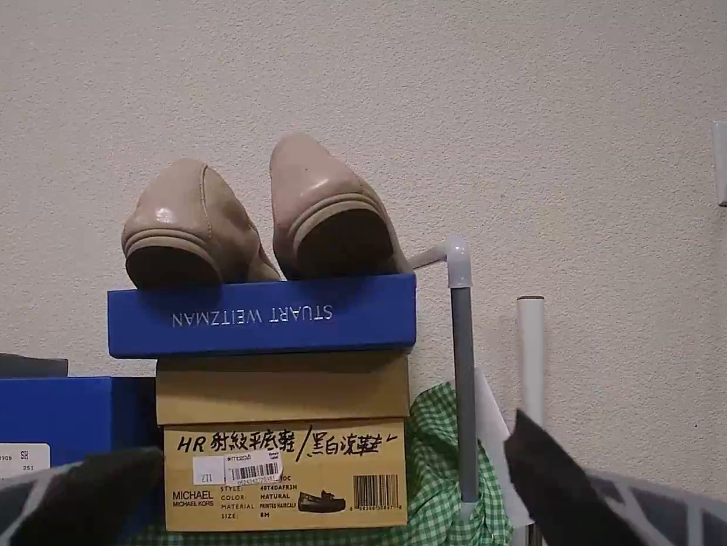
From end to end, how long is the blue box located at 314,312?
It measures roughly 0.166 meters.
Can the hand, opened 0.08 meters, get around the blue box located at 314,312?
Yes
The blue box located at 314,312 is how far from the camera?
About 0.292 meters from the camera.
How far off is the tan box located at 314,425 from whoever took this picture?
0.324 meters or so.
